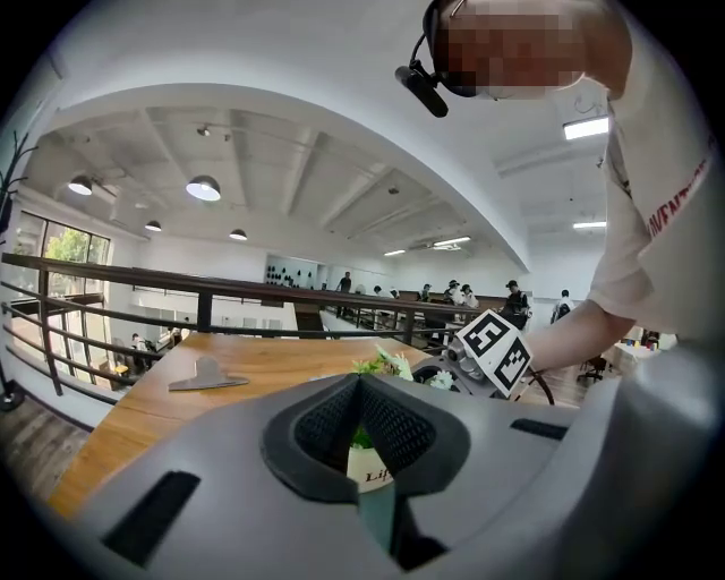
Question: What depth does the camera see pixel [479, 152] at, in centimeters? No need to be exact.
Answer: 188 centimeters

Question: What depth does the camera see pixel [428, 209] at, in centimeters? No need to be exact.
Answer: 394 centimeters

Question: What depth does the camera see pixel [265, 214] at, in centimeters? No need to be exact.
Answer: 501 centimeters

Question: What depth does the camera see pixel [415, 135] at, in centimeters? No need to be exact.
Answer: 116 centimeters

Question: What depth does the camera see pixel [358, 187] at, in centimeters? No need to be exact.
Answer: 374 centimeters

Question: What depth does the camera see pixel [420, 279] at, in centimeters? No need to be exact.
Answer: 581 centimeters

